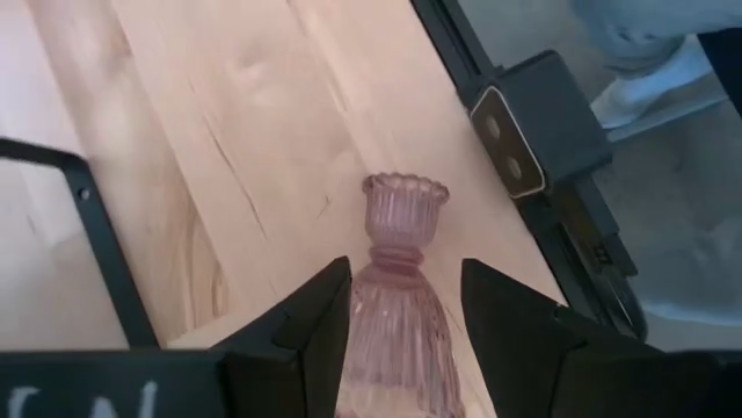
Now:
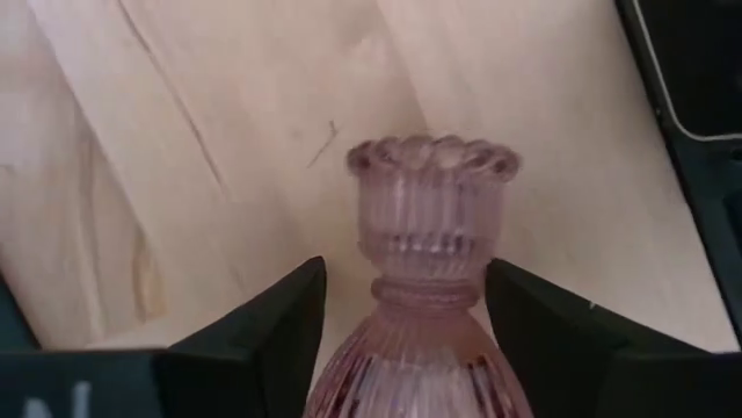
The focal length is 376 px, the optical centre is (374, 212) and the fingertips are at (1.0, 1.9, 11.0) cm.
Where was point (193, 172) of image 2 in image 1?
[250, 230]
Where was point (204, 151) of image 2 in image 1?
[256, 216]
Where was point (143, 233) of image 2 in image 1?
[219, 264]
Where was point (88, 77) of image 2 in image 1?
[198, 180]
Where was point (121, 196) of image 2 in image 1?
[210, 245]
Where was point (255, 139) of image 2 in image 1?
[285, 212]
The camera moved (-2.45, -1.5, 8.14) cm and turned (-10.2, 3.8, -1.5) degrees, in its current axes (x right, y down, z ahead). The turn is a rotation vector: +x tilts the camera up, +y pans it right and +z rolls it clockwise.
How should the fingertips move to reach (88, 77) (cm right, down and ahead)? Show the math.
In image 1: (198, 180)
Lens distortion: small
With the camera's turn undone = (198, 180) rotated by (10.2, -3.8, 1.5) degrees = (162, 103)
Disparity in x = 162 - 88 = 74 px
Pixels from centre = 162 - 374 = -212 px
Depth = (focal length * move right - pixels from centre * move ahead) / disparity = (376 * (-2.45) - (-212) * 8.14) / 74 = (-921.2 - (-1725.68)) / 74 = 804.48 / 74 = 10.9 cm
Right of the camera = (x - centre x) * depth / focal length = (88 - 374) * 10.9 / 376 = -8.3 cm
Down from the camera = (y - centre y) * depth / focal length = (77 - 212) * 10.9 / 376 = -3.9 cm
Offset = (right, down, depth) - fingertips = (-8.3, -3.9, 10.9) - (1.0, 1.9, 11.0) = (-9.3, -5.8, -0.1) cm
Would the fingertips close on that exact spot? no
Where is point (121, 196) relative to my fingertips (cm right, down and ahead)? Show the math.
In image 1: (210, 245)
Lens distortion: small
With the camera's turn undone = (210, 245) rotated by (10.2, -3.8, 1.5) degrees = (179, 173)
Disparity in x = 179 - 121 = 58 px
Pixels from centre = 179 - 374 = -195 px
Depth = (focal length * move right - pixels from centre * move ahead) / disparity = (376 * (-2.45) - (-195) * 8.14) / 58 = (-921.2 - (-1587.3)) / 58 = 666.1 / 58 = 11.5 cm
Right of the camera = (x - centre x) * depth / focal length = (121 - 374) * 11.5 / 376 = -7.7 cm
Down from the camera = (y - centre y) * depth / focal length = (196 - 212) * 11.5 / 376 = -0.5 cm
Offset = (right, down, depth) - fingertips = (-7.7, -0.5, 11.5) - (1.0, 1.9, 11.0) = (-8.7, -2.4, 0.5) cm
Would the fingertips close on that exact spot? no
